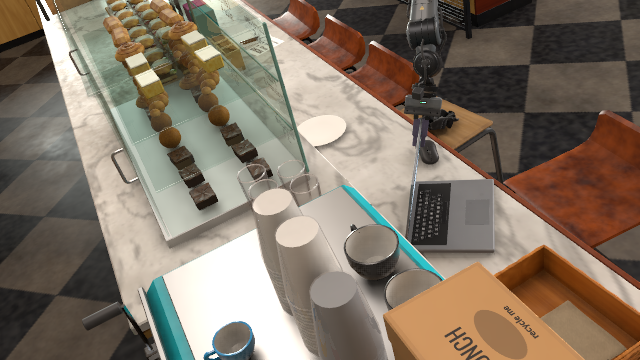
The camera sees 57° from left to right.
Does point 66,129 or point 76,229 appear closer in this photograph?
point 76,229

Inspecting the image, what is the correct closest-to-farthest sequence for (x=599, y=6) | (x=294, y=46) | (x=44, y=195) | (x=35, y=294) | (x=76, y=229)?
(x=294, y=46)
(x=35, y=294)
(x=76, y=229)
(x=44, y=195)
(x=599, y=6)

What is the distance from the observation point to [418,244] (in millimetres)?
1539

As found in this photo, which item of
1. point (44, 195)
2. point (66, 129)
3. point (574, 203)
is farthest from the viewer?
point (66, 129)

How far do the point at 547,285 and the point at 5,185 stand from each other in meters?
3.88

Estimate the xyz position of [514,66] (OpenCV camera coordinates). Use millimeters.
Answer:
(1276, -745, 3863)

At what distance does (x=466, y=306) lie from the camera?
2.228 feet

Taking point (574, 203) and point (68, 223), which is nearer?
point (574, 203)

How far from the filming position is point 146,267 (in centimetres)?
149.9

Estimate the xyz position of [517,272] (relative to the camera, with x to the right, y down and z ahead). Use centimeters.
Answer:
(45.3, 21.2, 135.0)

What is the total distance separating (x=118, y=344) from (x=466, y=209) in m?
1.89

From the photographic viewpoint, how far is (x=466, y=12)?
163.74 inches

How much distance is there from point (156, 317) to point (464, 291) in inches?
24.61

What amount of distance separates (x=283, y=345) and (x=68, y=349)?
2.23 m

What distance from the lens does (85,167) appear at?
1.96m

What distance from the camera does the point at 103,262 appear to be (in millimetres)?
3228

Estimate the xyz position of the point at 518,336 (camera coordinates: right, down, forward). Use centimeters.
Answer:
(21.4, 16.9, 63.4)

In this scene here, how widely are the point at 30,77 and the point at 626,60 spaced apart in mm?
5047

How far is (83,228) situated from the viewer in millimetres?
3515

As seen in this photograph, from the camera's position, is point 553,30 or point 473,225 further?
point 553,30

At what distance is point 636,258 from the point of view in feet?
8.14

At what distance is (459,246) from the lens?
4.929ft

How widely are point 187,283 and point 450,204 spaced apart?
81.7cm
